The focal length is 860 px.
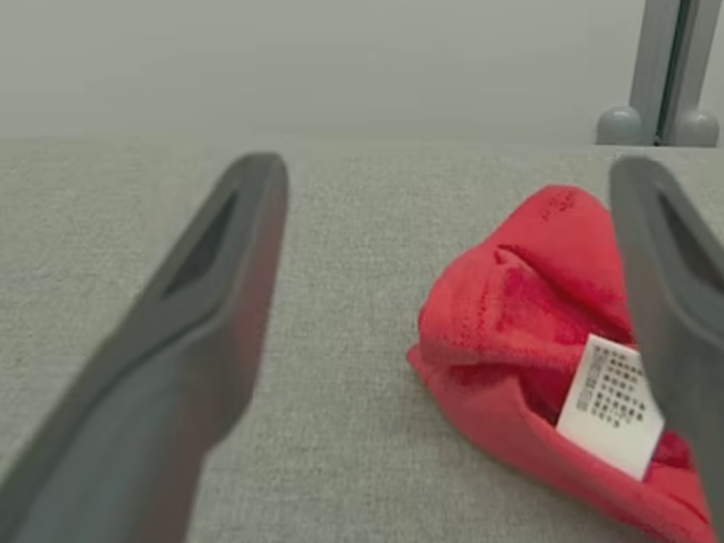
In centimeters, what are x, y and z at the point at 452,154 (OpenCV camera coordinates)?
(4.7, -5.9, 43.6)

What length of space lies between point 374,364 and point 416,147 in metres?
0.171

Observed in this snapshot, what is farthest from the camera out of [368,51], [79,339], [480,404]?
[368,51]

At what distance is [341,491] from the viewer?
10.43 inches

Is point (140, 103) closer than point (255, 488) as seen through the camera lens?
No

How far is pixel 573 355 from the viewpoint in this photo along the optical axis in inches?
9.42

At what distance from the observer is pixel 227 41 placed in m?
0.734

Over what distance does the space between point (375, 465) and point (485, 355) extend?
5.4 centimetres

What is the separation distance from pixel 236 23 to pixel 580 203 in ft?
1.670

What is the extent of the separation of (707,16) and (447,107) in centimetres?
23.8

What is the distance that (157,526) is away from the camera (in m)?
0.073

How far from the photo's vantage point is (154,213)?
0.395 metres

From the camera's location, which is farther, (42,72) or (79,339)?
(42,72)

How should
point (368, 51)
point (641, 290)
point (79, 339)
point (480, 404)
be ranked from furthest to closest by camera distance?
point (368, 51), point (79, 339), point (480, 404), point (641, 290)

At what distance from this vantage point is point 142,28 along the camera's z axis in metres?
0.737

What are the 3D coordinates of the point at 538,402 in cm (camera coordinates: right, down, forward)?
(5.0, 3.6, 24.5)

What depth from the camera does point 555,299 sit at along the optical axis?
26.7 centimetres

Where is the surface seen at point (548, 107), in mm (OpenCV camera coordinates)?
(166, -143, 737)

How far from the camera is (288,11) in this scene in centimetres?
71.1

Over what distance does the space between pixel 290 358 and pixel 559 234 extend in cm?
10.2

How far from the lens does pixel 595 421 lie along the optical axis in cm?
23.2

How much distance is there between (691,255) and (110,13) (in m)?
0.723
